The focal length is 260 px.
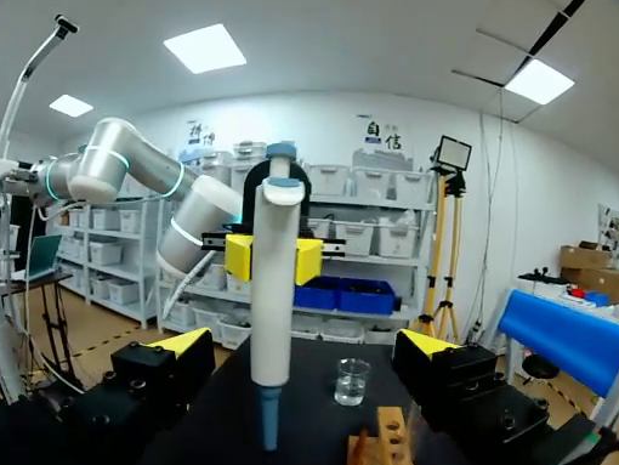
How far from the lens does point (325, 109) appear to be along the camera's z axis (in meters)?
2.455

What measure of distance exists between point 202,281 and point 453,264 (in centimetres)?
213.1

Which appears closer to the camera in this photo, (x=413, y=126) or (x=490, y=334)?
(x=490, y=334)

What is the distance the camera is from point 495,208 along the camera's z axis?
2189 mm

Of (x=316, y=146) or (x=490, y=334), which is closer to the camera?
(x=490, y=334)

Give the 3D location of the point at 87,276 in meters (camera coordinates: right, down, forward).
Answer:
(-2.779, 0.515, 2.283)

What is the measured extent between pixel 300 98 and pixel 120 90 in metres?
2.204

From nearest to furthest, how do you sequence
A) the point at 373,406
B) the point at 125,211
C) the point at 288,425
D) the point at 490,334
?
1. the point at 490,334
2. the point at 288,425
3. the point at 373,406
4. the point at 125,211

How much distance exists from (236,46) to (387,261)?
213.8cm

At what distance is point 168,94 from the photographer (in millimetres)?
2409

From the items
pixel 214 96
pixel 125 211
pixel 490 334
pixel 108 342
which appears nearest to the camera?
pixel 490 334

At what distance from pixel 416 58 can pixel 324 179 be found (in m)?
1.371

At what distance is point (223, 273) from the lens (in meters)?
2.087

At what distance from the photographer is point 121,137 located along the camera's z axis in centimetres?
41.9

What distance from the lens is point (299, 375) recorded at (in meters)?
0.530

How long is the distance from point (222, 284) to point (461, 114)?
9.840ft

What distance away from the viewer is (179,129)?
106.04 inches

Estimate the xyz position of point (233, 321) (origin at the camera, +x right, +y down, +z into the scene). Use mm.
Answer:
(-644, 748, 2017)

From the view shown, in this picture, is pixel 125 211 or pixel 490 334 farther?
pixel 125 211

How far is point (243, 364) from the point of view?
0.552 m

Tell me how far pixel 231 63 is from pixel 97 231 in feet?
7.585

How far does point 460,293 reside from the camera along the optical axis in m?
2.211

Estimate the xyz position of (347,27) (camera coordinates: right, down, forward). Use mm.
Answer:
(290, -1541, 1450)
